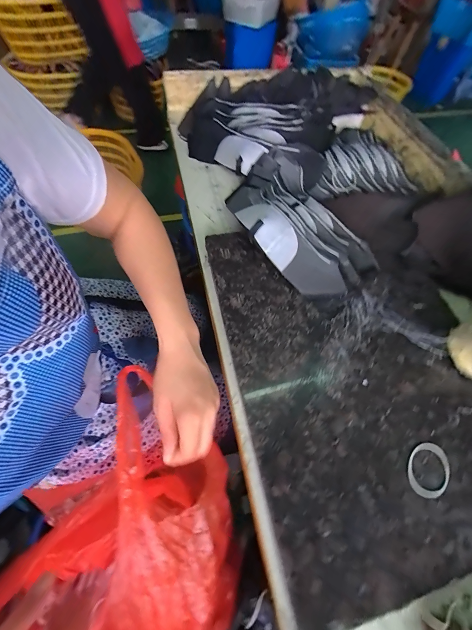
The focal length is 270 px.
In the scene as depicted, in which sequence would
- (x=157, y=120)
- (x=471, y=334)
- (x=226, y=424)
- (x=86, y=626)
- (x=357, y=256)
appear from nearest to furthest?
1. (x=86, y=626)
2. (x=471, y=334)
3. (x=357, y=256)
4. (x=226, y=424)
5. (x=157, y=120)

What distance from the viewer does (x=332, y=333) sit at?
38.4 cm

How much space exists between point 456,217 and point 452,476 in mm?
417

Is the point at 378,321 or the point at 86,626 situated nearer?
the point at 86,626

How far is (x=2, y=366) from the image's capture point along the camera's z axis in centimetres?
19.6

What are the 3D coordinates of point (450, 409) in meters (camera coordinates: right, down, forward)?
(0.276, 0.122, 0.342)

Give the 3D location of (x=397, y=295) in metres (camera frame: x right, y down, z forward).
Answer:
(0.258, -0.032, 0.425)

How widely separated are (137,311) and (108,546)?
1.122 feet

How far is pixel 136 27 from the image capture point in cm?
180.0

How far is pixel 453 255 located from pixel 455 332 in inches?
7.18

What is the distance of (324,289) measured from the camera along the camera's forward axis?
403 mm

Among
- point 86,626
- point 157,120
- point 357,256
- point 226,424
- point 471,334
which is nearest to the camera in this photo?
point 86,626

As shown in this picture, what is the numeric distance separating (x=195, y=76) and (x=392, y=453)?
0.899m

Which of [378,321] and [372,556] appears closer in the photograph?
[372,556]

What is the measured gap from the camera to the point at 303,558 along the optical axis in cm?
25.9

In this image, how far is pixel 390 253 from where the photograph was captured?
0.458 metres

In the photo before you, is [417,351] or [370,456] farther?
[417,351]

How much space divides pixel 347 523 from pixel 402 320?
0.920 ft

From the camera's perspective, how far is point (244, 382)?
0.342 m

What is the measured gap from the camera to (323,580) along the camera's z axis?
0.252 m

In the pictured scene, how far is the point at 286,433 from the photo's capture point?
12.43 inches

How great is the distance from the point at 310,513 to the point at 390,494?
0.092 meters

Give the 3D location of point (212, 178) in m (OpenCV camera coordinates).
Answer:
(-0.051, -0.300, 0.582)
